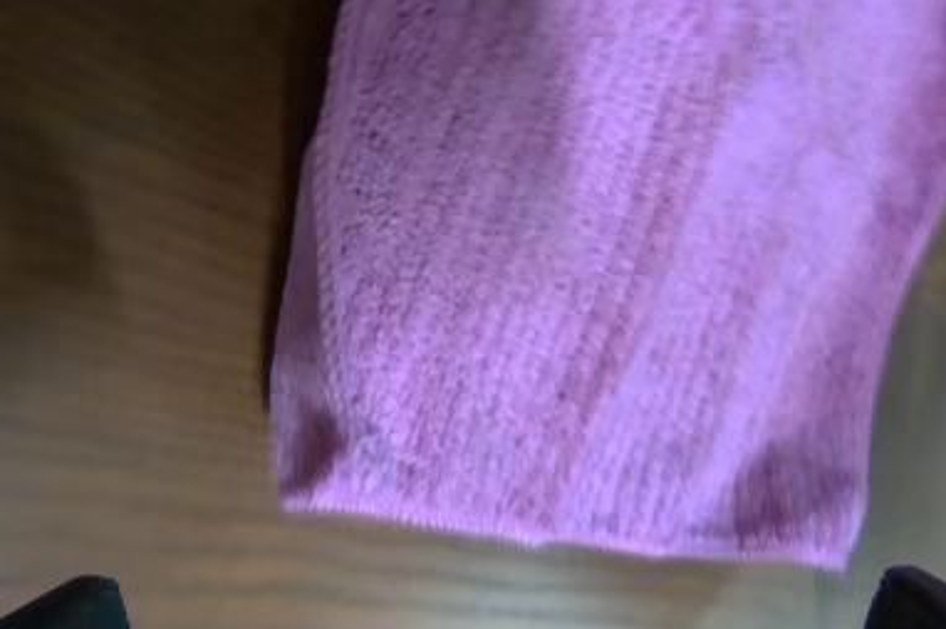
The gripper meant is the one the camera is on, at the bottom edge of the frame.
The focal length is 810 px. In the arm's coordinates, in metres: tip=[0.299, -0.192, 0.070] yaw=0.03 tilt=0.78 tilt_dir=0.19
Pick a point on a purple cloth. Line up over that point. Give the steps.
Purple cloth: at (677, 75)
Going straight down, the gripper lands at: (178, 402)
Error right in the image ~ 0.141 m
Error up in the image ~ 0.055 m
Image right, in the arm's axes = (cos(yaw), sin(yaw)) = (cos(0.03), sin(0.03)) = (1.000, 0.030)
Image up, in the arm's axes = (-sin(yaw), cos(yaw)) = (-0.030, 1.000)
Move = error right * image right + error up * image up = 0.141 * (1.000, 0.030) + 0.055 * (-0.030, 1.000) = (0.139, 0.059) m
Target = tip + move = (0.299, -0.192) + (0.139, 0.059) = (0.438, -0.133) m
Length of the move = sqrt(0.139**2 + 0.059**2) = 0.151 m
Lined up to begin with (within 0.02 m)? 0.151 >= 0.02, so no
